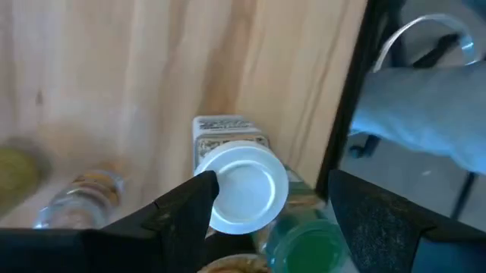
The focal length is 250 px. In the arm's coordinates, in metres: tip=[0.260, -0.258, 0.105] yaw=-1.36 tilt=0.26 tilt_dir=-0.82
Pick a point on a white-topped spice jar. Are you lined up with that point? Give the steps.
White-topped spice jar: pixel (243, 186)
Spot straight below the gripper: (263, 176)
Gap right in the image ≈ -0.009 m
Gap up in the image ≈ -0.004 m
Image right, in the arm's axes = (cos(yaw), sin(yaw)) = (cos(-1.36), sin(-1.36)) = (0.209, -0.978)
Image up, in the arm's axes = (-sin(yaw), cos(yaw)) = (0.978, 0.209)
Move = gap right × image right + gap up × image up = -0.009 × (0.209, -0.978) + (-0.004) × (0.978, 0.209) = (-0.006, 0.008) m
Goal = tip + move = (0.260, -0.258) + (-0.006, 0.008) = (0.254, -0.250) m
Length of the move = √((-0.006)² + 0.008²) = 0.010 m
Lined up (within 0.02 m)? 0.010 < 0.02, so yes
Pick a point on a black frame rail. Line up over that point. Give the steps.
Black frame rail: pixel (345, 122)
Spot straight below the gripper: (263, 176)
Gap right in the image ≈ 0.117 m
Gap up in the image ≈ 0.006 m
Image right, in the arm's axes = (cos(yaw), sin(yaw)) = (cos(-1.36), sin(-1.36)) = (0.209, -0.978)
Image up, in the arm's axes = (-sin(yaw), cos(yaw)) = (0.978, 0.209)
Move = gap right × image right + gap up × image up = 0.117 × (0.209, -0.978) + 0.006 × (0.978, 0.209) = (0.030, -0.113) m
Goal = tip + move = (0.260, -0.258) + (0.030, -0.113) = (0.290, -0.371) m
Length of the move = √(0.030² + (-0.113)²) = 0.117 m
Lined up already (within 0.02 m)? 0.117 ≥ 0.02, so no
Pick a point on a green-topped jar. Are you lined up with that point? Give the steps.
Green-topped jar: pixel (304, 243)
Spot straight below the gripper: (263, 176)
Gap right in the image ≈ 0.024 m
Gap up in the image ≈ -0.041 m
Image right, in the arm's axes = (cos(yaw), sin(yaw)) = (cos(-1.36), sin(-1.36)) = (0.209, -0.978)
Image up, in the arm's axes = (-sin(yaw), cos(yaw)) = (0.978, 0.209)
Move = gap right × image right + gap up × image up = 0.024 × (0.209, -0.978) + (-0.041) × (0.978, 0.209) = (-0.035, -0.032) m
Goal = tip + move = (0.260, -0.258) + (-0.035, -0.032) = (0.225, -0.290) m
Length of the move = √((-0.035)² + (-0.032)²) = 0.047 m
Lined up (within 0.02 m)? 0.047 ≥ 0.02, so no
